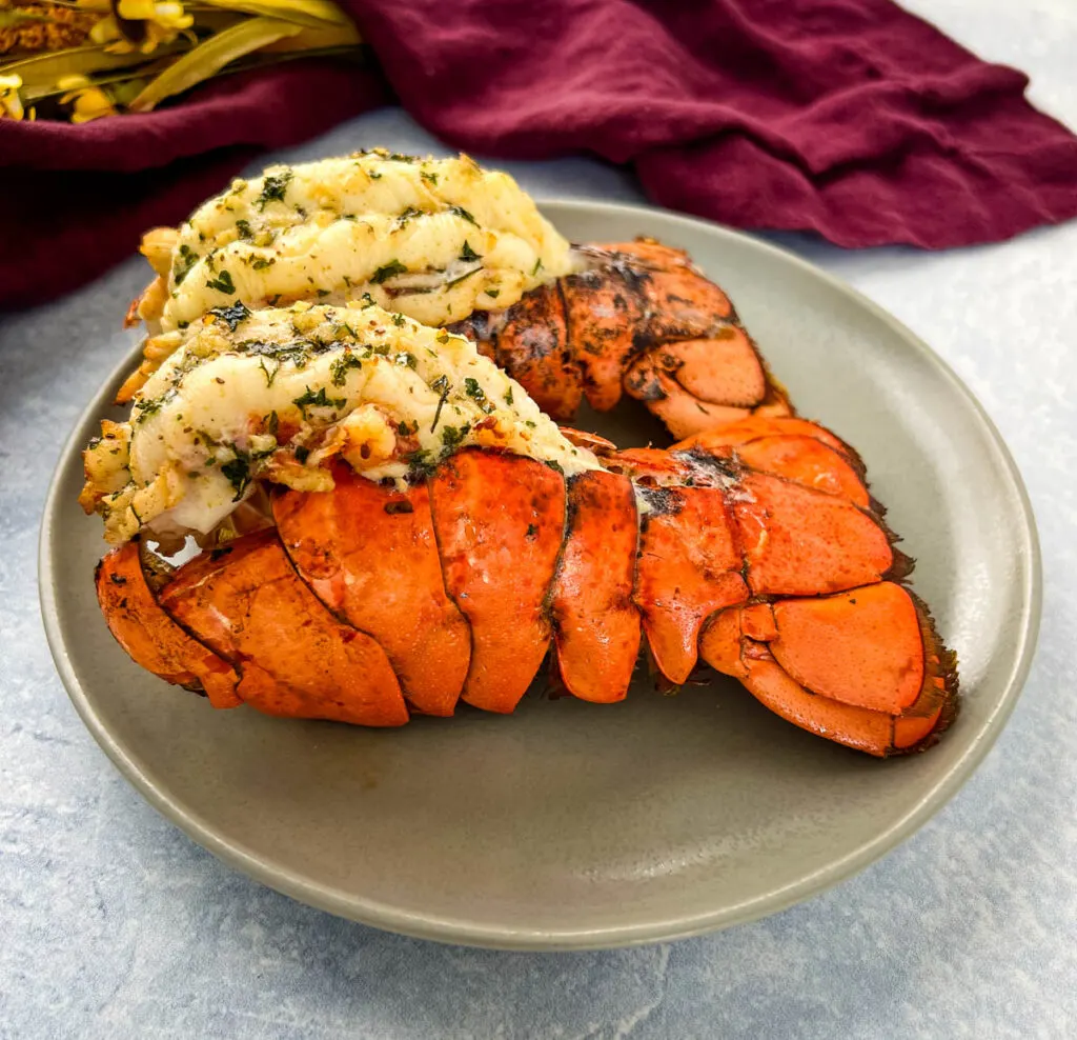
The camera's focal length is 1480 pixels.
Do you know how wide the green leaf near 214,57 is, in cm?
Approximately 1.0 cm.
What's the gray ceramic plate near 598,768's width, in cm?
Just about 18.9 cm.
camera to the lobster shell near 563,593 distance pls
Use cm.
That's 31.5 cm.
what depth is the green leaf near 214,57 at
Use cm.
It's about 47.3 cm away.
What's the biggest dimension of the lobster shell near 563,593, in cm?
Around 17.0 cm, longest side.
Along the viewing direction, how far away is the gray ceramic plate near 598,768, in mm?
About 322 mm from the camera.
